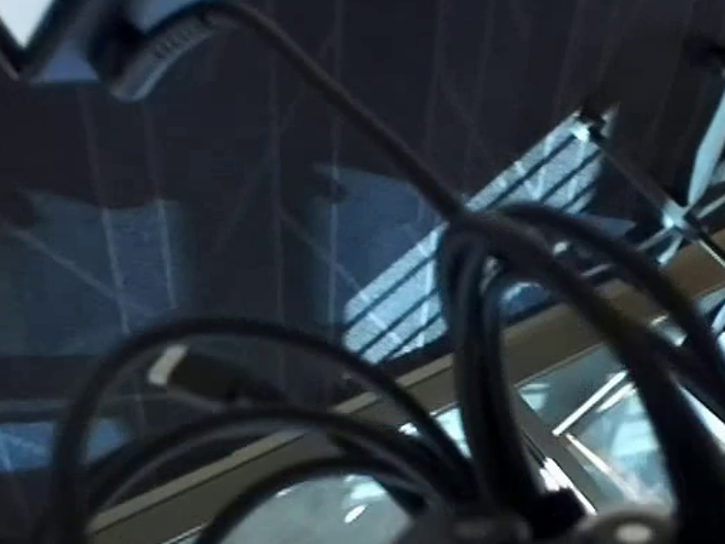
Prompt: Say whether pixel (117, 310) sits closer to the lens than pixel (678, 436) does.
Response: No.

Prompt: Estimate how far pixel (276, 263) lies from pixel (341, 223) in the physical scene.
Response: 0.15 metres.

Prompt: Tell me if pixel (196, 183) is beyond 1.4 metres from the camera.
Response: Yes.

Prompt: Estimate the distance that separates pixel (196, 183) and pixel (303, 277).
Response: 0.39 metres.

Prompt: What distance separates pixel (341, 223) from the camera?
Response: 2.11 metres.

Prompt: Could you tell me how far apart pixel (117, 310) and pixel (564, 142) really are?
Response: 1.01 metres.

